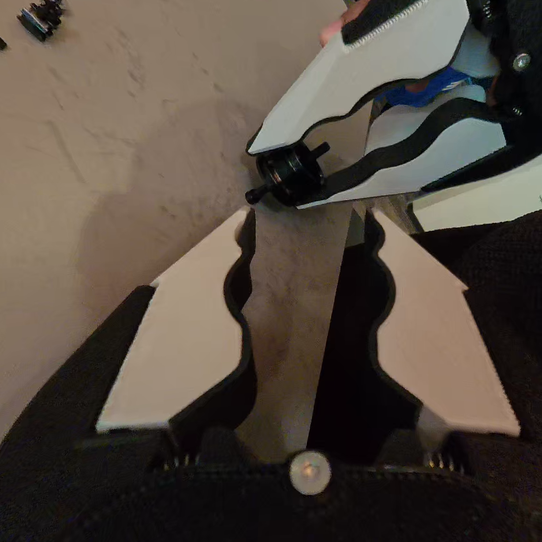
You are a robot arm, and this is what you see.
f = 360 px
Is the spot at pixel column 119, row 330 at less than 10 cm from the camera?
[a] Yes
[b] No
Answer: [a]
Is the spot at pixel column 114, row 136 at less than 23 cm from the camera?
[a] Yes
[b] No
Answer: [a]
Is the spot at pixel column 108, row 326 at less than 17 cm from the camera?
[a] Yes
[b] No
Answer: [a]
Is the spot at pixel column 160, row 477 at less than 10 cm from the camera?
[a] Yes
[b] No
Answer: [a]
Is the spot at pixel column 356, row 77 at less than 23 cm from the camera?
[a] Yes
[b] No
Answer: [a]
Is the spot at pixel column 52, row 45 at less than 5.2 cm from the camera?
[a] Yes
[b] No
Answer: [b]
